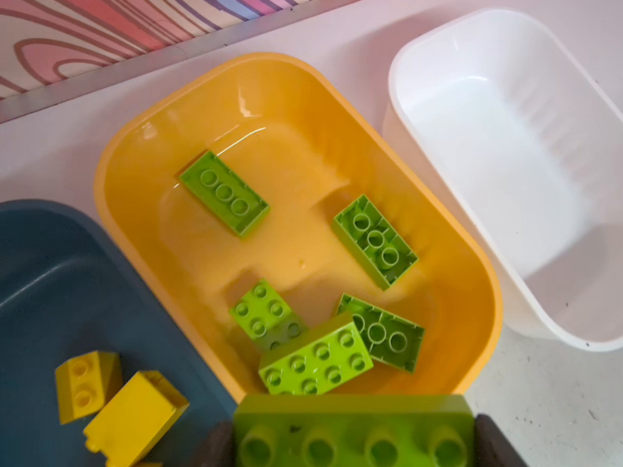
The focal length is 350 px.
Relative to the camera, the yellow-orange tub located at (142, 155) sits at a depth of 0.243 m.
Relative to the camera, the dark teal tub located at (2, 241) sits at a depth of 0.216 m.
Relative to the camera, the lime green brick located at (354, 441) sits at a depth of 0.083 m.
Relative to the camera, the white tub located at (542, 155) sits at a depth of 0.312 m.
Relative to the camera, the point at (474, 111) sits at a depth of 0.323 m.
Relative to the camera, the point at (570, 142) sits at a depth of 0.293 m.
